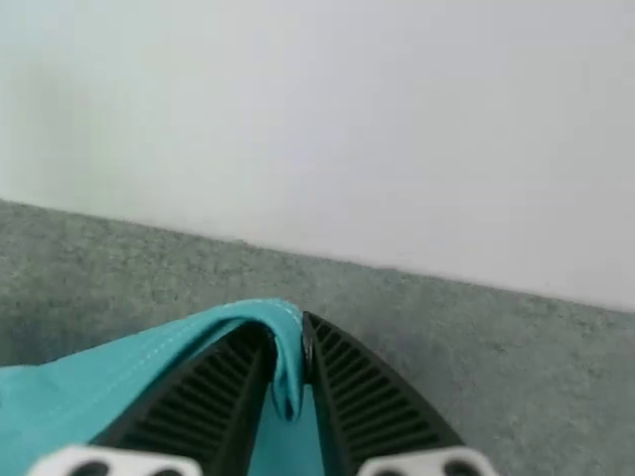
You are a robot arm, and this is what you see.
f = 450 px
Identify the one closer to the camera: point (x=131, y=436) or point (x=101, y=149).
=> point (x=131, y=436)
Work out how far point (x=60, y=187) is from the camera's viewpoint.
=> 0.396 m
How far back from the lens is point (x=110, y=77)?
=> 0.313 m
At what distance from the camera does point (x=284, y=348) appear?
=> 0.118 m
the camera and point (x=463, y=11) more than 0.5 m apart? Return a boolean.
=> false
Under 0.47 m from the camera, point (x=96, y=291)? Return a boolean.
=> true
